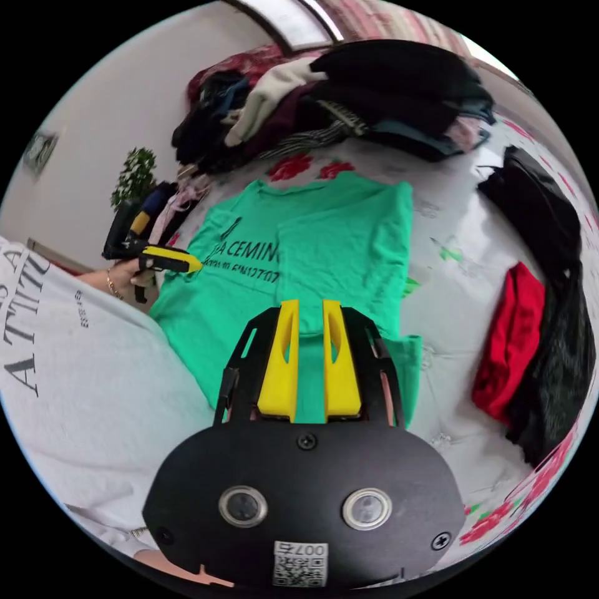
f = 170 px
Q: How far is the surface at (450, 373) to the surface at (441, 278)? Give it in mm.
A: 118
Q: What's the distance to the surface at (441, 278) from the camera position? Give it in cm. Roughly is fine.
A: 18
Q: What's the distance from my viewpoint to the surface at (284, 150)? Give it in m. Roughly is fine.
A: 0.41
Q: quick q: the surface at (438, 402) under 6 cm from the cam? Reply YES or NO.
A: NO.
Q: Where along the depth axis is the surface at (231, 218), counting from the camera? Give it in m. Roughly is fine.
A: 0.38
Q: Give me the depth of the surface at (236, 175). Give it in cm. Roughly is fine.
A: 51
